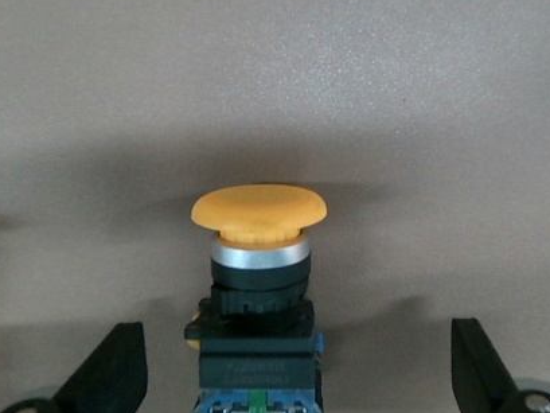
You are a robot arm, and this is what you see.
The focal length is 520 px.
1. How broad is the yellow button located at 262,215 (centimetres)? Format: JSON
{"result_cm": 2.1}
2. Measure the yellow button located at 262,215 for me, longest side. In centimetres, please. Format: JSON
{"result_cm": 4.0}
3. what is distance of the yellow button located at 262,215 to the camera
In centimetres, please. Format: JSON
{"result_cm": 15.4}
